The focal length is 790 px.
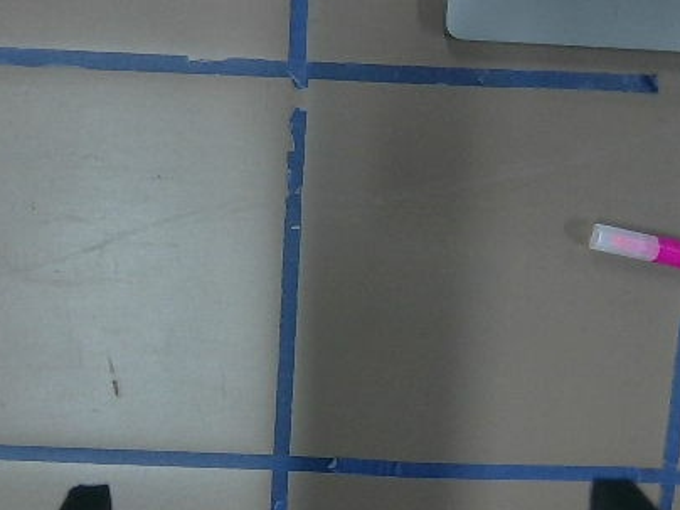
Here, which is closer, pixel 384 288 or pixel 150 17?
pixel 150 17

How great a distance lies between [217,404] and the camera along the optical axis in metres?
0.481

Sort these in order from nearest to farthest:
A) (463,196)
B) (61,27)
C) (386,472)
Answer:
(61,27)
(463,196)
(386,472)

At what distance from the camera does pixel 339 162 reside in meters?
0.447

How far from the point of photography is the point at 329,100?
43.7 centimetres

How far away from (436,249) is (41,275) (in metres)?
0.232

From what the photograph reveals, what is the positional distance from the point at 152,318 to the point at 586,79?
0.284m

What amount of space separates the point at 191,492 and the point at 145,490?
28 mm

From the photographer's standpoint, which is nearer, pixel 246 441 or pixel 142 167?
pixel 142 167

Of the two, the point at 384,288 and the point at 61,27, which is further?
the point at 384,288

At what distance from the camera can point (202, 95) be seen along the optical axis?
43.3 cm

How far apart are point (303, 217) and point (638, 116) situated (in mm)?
198

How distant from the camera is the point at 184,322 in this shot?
46.7 centimetres

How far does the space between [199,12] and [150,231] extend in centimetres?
12.7

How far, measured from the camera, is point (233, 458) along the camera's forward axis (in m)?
0.489

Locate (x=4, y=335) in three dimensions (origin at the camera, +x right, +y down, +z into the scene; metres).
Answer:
(-0.200, 0.048, 0.462)

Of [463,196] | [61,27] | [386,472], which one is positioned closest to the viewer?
[61,27]

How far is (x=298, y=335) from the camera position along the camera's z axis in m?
0.473

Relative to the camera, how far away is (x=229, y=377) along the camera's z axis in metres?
0.477

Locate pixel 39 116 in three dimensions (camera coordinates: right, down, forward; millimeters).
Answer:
(-169, -77, 430)

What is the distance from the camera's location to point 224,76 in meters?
0.431

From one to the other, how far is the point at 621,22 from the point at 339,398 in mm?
268

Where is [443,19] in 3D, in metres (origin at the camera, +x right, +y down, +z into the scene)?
(0.057, -0.129, 0.429)
